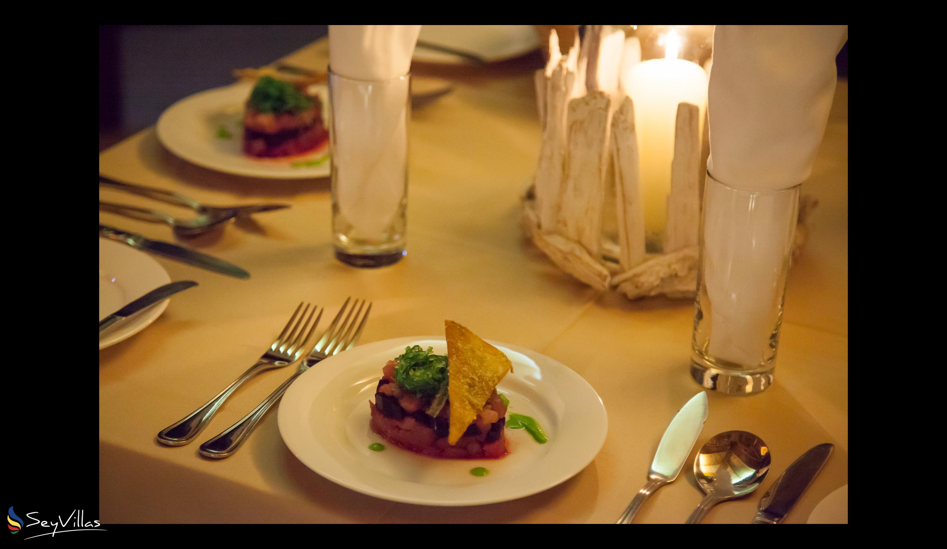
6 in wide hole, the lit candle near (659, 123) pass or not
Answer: Yes.
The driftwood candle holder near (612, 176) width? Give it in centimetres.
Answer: roughly 24.9 cm
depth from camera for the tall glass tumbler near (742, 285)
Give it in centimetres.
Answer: The depth is 93.9 cm.
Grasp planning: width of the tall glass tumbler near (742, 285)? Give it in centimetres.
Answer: 6.6 cm, roughly.
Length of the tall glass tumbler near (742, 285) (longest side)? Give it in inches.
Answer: I'd put the tall glass tumbler near (742, 285) at 6.0 in.
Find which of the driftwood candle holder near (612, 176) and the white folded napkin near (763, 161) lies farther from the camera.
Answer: Probably the driftwood candle holder.
